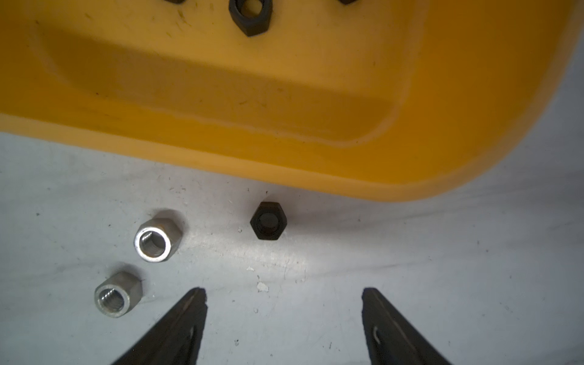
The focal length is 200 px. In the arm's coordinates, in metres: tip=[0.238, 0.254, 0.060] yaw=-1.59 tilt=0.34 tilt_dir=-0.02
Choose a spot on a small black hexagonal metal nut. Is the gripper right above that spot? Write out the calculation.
Small black hexagonal metal nut: pixel (268, 222)
Going straight down, the gripper lands at: (285, 252)
Offset right in the image ≈ -0.011 m
Offset up in the image ≈ 0.021 m
Image right, in the arm's axes = (cos(yaw), sin(yaw)) = (cos(-1.59), sin(-1.59)) = (-0.019, -1.000)
Image up, in the arm's axes = (-sin(yaw), cos(yaw)) = (1.000, -0.019)
Move = offset right × image right + offset up × image up = -0.011 × (-0.019, -1.000) + 0.021 × (1.000, -0.019) = (0.021, 0.011) m
Goal = tip + move = (0.238, 0.254) + (0.021, 0.011) = (0.259, 0.265) m
Length of the move = √(0.021² + 0.011²) = 0.024 m
Lined up (within 0.02 m)? 0.024 ≥ 0.02, so no
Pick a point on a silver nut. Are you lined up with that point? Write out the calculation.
Silver nut: pixel (118, 293)
Going straight down, the gripper lands at: (285, 252)
Offset right in the image ≈ -0.113 m
Offset up in the image ≈ -0.027 m
Image right, in the arm's axes = (cos(yaw), sin(yaw)) = (cos(-1.59), sin(-1.59)) = (-0.019, -1.000)
Image up, in the arm's axes = (-sin(yaw), cos(yaw)) = (1.000, -0.019)
Move = offset right × image right + offset up × image up = -0.113 × (-0.019, -1.000) + (-0.027) × (1.000, -0.019) = (-0.025, 0.114) m
Goal = tip + move = (0.238, 0.254) + (-0.025, 0.114) = (0.213, 0.368) m
Length of the move = √((-0.025)² + 0.114²) = 0.117 m
Lined up (within 0.02 m)? 0.117 ≥ 0.02, so no
